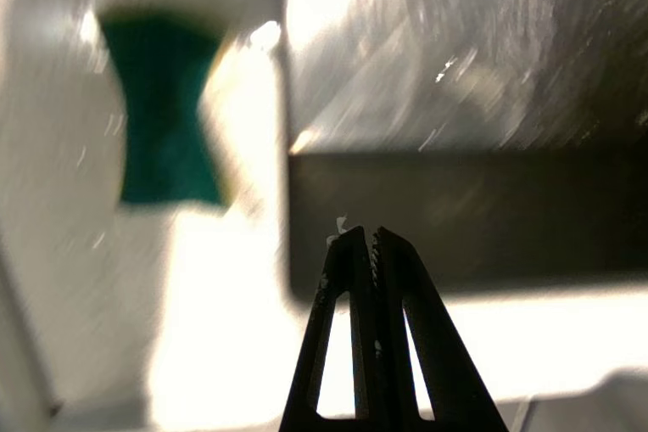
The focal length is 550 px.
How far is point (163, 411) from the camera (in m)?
0.374
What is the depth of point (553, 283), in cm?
35.5
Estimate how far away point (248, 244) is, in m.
0.304
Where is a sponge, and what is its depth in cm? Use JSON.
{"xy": [161, 43], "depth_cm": 23.9}
